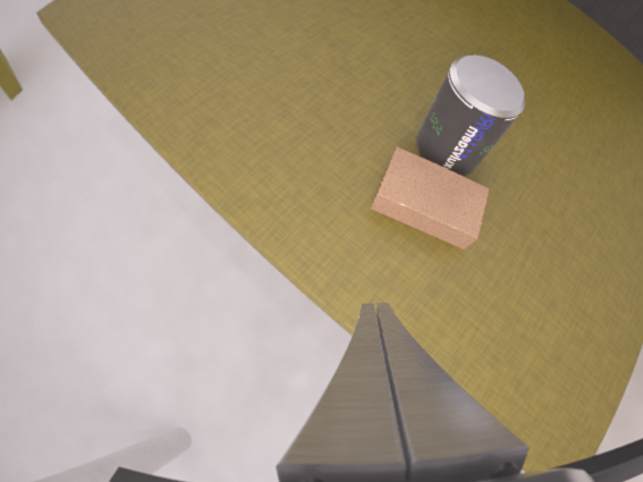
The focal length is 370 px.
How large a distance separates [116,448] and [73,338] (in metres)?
0.430

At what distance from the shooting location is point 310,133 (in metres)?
0.366

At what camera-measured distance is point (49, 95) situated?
4.916ft

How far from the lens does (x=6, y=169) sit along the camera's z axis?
1.339 m

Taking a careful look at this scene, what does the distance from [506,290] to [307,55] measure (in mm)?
348

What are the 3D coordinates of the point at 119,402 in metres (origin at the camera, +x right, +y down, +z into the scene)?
(-0.714, 0.564, 1.077)

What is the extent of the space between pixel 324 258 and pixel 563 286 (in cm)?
25.4

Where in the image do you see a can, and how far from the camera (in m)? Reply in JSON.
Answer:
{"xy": [470, 113], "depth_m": 0.272}

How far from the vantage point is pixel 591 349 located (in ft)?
1.003

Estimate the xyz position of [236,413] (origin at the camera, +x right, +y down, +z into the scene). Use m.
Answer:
(-0.286, 0.569, 1.107)

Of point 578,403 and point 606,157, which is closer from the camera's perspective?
point 578,403

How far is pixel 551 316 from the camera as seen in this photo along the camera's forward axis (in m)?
0.316

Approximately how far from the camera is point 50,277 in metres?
1.198

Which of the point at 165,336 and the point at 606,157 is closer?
the point at 606,157

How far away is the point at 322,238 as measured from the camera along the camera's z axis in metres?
0.328

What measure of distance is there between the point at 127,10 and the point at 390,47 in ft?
1.310

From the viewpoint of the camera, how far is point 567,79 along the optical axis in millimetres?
447

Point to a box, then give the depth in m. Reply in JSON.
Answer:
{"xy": [431, 199], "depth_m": 0.314}
